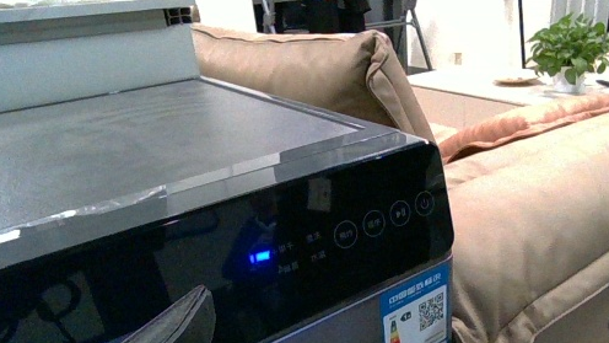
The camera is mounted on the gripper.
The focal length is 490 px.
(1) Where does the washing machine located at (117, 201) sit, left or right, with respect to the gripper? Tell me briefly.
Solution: Left.
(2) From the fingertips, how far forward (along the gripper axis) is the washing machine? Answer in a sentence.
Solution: It's 16.5 centimeters.
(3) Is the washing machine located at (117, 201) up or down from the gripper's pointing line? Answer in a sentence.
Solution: The gripper should go down.
